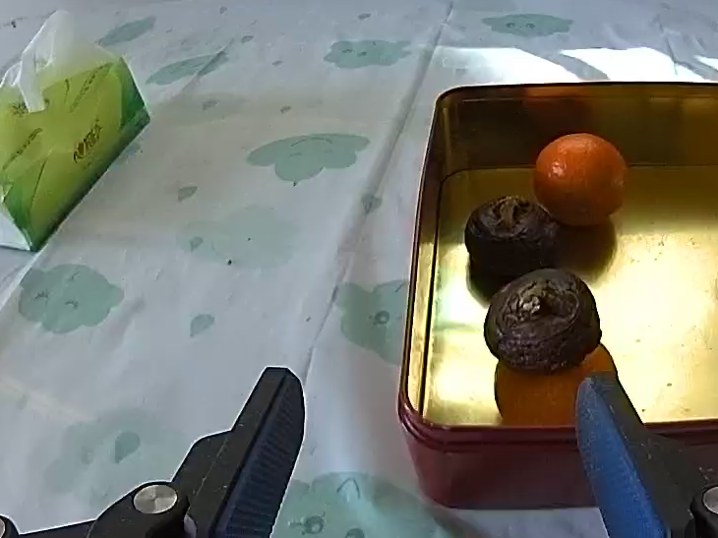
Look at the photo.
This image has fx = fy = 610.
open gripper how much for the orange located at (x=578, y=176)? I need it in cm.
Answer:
4.0
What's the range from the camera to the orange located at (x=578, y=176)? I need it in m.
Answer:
0.246
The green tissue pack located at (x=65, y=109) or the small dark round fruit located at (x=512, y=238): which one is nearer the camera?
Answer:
small dark round fruit
